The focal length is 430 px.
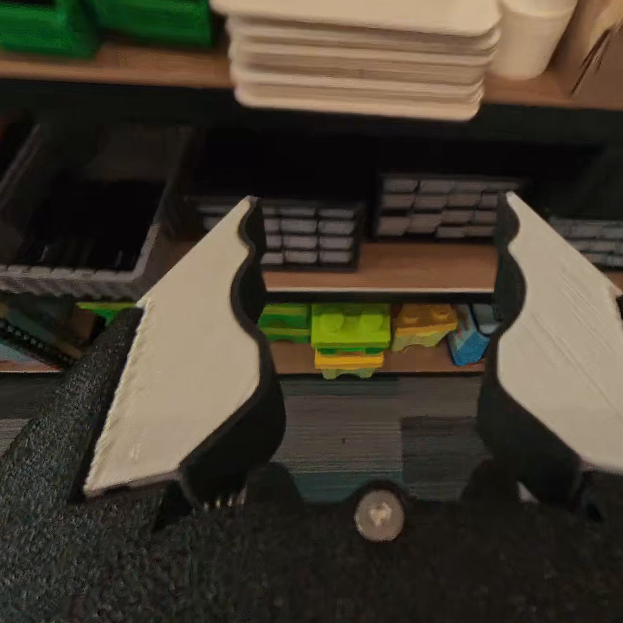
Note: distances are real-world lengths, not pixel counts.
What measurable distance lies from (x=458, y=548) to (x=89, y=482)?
50 mm

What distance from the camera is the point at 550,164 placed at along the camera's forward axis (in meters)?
0.58

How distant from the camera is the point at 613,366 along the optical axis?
0.233 feet

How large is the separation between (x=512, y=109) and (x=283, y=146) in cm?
38.6

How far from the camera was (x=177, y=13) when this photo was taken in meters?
0.36

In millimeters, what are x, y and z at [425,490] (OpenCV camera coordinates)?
(350, 510, 1327)

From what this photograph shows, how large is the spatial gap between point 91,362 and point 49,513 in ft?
0.09

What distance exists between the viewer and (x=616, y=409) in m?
0.07

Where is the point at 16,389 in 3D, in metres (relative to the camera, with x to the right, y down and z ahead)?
(-0.848, 0.204, 1.514)

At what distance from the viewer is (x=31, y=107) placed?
44.1 cm

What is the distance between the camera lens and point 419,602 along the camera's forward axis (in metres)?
0.05

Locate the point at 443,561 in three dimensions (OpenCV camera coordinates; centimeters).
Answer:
(1.5, 2.7, 5.1)

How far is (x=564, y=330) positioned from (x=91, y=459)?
0.264ft

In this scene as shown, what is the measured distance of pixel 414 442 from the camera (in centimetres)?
137.6

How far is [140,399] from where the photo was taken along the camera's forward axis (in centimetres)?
7.8

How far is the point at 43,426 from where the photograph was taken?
7.7cm
